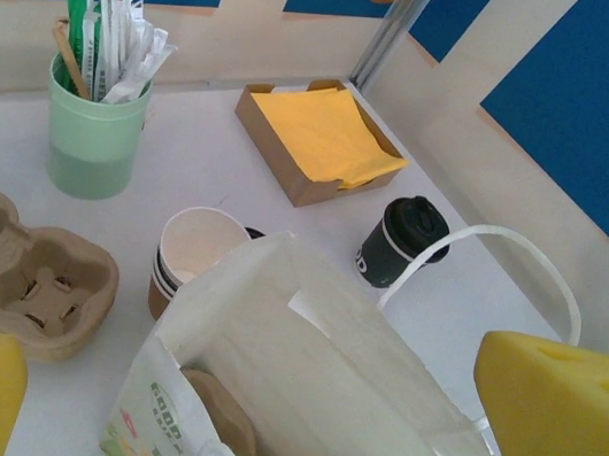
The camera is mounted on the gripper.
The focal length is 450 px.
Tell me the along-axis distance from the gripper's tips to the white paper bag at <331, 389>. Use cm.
Approx. 15.7 cm.

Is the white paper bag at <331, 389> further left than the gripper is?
No.

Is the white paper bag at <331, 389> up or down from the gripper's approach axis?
Down.

